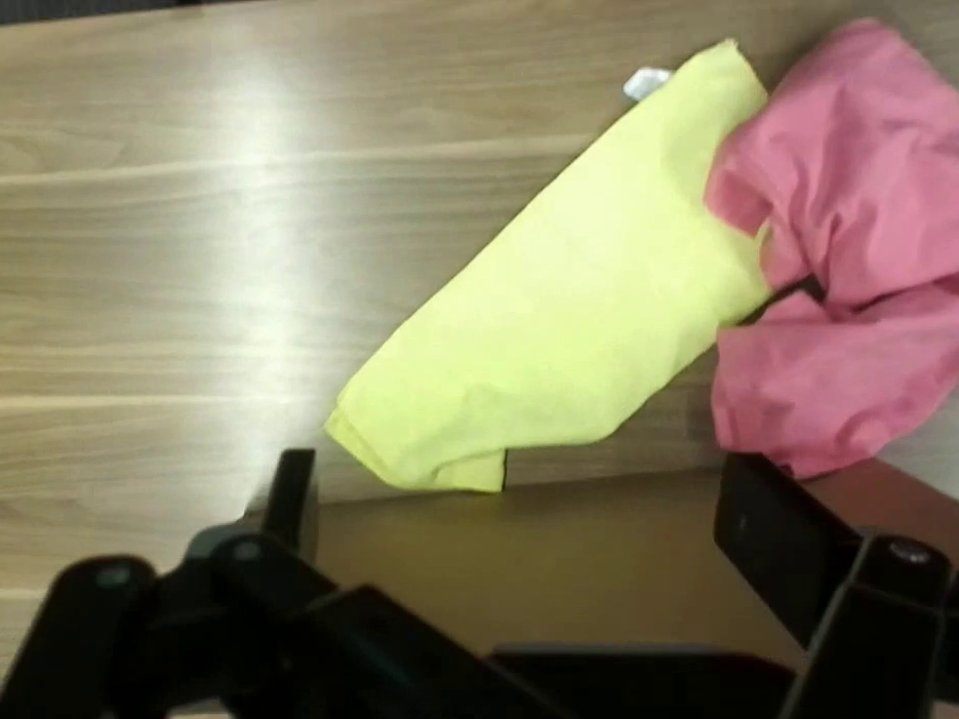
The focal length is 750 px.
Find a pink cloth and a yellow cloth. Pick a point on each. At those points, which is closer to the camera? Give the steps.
Pink cloth: pixel (888, 186), depth: about 44.7 cm
Yellow cloth: pixel (583, 309), depth: about 53.3 cm
Compare the depths: 44.7 < 53.3
Answer: pink cloth
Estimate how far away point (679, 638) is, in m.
0.333
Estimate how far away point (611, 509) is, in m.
0.498
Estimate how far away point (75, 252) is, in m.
0.578
